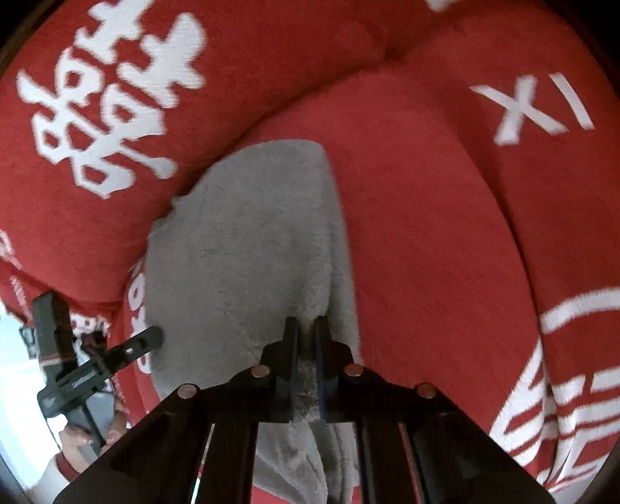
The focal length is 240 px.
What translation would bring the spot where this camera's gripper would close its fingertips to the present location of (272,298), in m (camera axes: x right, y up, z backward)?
(-0.019, 0.018, -0.002)

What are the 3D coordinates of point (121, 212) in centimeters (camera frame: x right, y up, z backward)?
(-20.7, 5.8, -20.5)

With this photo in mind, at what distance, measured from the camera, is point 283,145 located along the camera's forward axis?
144mm

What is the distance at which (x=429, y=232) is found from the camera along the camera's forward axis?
0.400 feet

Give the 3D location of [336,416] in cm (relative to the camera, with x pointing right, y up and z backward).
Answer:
(1.0, -4.9, -6.5)

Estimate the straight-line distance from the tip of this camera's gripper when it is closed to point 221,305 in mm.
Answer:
59

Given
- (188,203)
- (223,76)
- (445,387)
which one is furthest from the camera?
(188,203)

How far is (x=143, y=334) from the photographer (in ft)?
0.558

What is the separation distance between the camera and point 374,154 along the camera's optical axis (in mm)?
142

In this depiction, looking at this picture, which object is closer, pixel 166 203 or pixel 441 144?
pixel 441 144

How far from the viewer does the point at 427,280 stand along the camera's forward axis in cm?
11.9

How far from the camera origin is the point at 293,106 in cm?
18.0

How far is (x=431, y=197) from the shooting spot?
0.404 ft

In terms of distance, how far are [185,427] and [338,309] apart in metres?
0.091

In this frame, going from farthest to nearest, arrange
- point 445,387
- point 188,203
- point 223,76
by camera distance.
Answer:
point 188,203
point 223,76
point 445,387

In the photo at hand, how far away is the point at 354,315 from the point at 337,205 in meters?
0.062

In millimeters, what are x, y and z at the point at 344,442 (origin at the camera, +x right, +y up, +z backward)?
(22, -96, -101)

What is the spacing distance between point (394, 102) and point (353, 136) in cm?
4.8

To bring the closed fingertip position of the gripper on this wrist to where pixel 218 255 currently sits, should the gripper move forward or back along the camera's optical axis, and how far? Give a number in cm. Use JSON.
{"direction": "forward", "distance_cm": 2.8}

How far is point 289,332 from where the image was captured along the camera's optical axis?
0.107m

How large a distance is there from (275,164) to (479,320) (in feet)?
0.511

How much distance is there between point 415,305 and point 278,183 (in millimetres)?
108

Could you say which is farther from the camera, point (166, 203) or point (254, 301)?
point (166, 203)

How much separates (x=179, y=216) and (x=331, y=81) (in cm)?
19.3

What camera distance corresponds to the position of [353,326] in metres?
0.121

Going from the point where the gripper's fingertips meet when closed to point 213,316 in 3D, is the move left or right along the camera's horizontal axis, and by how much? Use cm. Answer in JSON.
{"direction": "left", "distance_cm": 6.3}

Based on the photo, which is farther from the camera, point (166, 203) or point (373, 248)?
point (166, 203)
